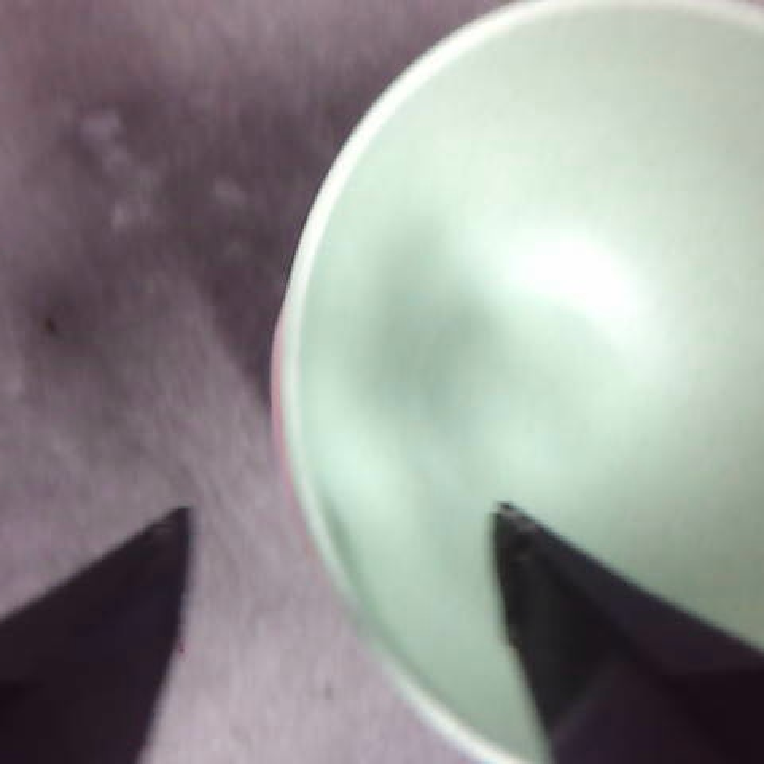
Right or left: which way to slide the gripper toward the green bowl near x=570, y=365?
right

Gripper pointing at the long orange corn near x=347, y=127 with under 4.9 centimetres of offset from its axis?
not in frame

